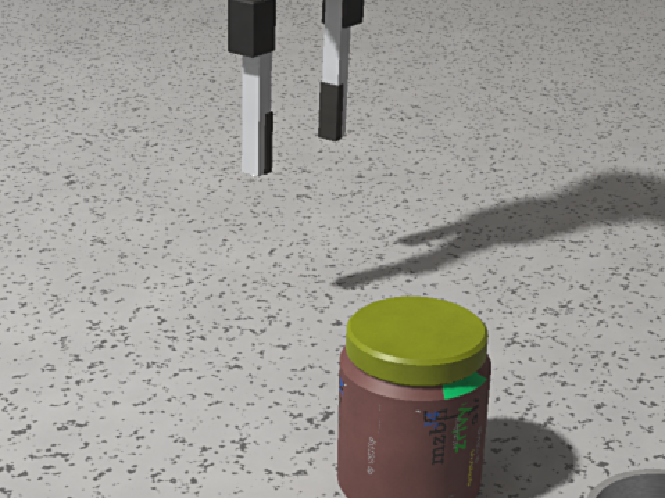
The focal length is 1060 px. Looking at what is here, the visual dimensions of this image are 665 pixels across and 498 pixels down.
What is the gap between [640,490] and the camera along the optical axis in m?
0.399

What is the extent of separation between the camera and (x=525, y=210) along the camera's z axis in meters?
0.952

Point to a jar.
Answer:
[413,408]

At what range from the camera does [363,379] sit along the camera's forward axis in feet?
1.712

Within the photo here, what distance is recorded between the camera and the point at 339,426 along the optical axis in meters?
0.553

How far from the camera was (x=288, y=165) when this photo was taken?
1048 millimetres

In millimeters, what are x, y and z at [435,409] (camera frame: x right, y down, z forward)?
(50, 78, 512)

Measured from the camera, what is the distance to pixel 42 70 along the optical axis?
4.442ft

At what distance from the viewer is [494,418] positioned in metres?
0.639

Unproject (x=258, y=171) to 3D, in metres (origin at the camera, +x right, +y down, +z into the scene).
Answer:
(-0.049, -0.052, 0.714)

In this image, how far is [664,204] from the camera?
97.1 centimetres
